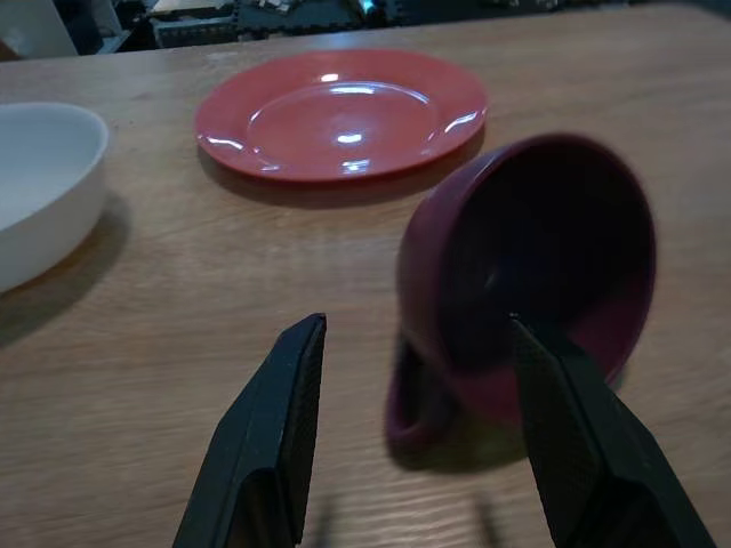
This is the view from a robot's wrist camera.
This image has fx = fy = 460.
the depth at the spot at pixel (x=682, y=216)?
Depth: 25 cm.
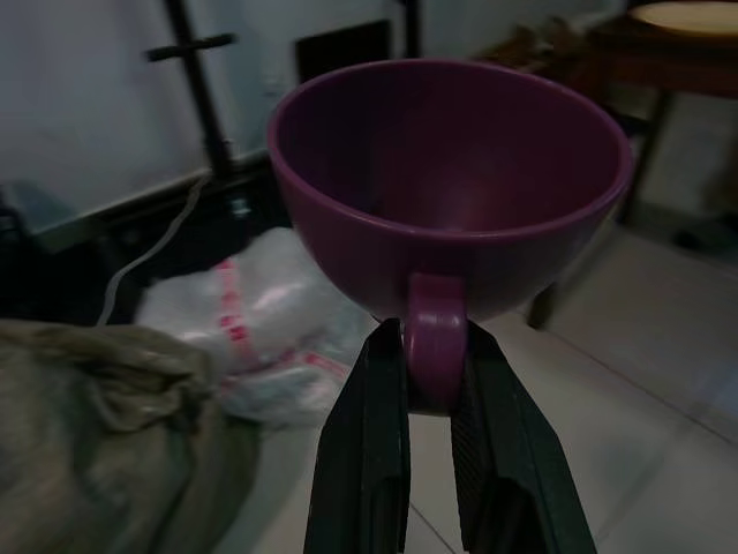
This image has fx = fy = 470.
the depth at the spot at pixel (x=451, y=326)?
Depth: 9 cm.
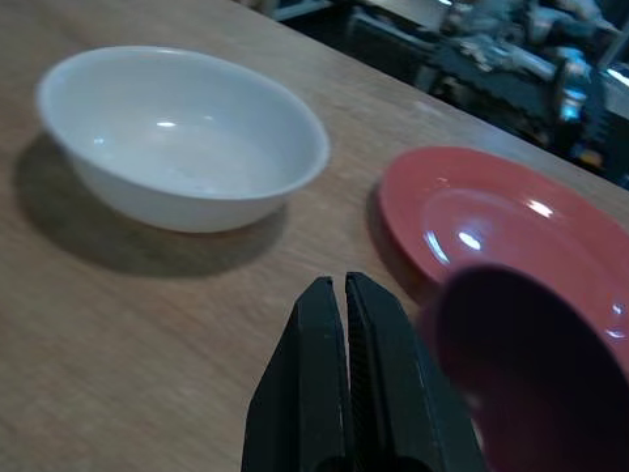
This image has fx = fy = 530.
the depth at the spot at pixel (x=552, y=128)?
Depth: 130 cm.
